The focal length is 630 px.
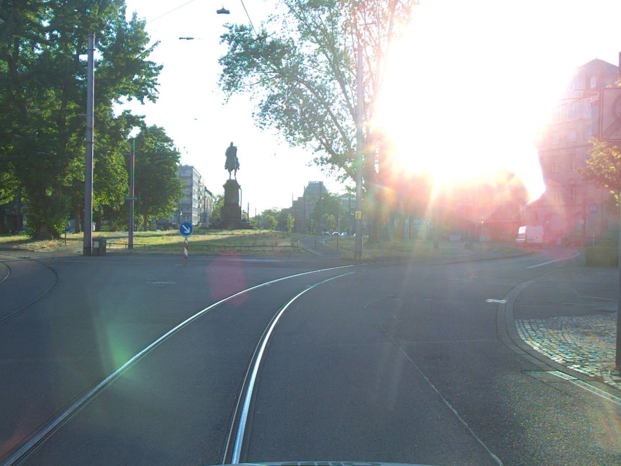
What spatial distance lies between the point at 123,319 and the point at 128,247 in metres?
33.6

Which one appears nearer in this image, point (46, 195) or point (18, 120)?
point (18, 120)

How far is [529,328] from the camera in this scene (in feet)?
34.9

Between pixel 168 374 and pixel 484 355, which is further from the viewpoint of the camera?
pixel 484 355

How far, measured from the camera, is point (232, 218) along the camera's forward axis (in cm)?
7780

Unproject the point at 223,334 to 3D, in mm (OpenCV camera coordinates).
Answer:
(-1290, 1445, 9310)

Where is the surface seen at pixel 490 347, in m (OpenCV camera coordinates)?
(2.51, 1.53, 8.82)

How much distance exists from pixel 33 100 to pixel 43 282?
3151 cm

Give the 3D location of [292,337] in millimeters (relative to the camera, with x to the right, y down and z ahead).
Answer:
(-274, 1458, 9222)

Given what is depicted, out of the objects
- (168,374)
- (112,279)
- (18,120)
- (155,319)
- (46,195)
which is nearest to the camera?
(168,374)

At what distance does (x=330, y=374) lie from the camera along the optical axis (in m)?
6.78

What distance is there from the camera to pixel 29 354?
7.49 meters

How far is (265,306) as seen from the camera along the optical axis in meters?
12.7

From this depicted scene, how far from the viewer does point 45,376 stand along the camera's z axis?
21.0ft

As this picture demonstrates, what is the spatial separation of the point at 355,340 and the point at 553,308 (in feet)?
21.3

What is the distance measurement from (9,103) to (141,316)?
40263 millimetres

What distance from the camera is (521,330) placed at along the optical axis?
1044cm

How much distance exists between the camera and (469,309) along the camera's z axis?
43.6ft

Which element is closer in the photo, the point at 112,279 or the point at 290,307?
the point at 290,307

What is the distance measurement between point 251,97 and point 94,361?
121 feet

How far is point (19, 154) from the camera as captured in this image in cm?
4247

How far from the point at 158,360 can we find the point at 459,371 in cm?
351

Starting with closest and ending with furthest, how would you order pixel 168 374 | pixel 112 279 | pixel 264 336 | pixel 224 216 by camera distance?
pixel 168 374 < pixel 264 336 < pixel 112 279 < pixel 224 216
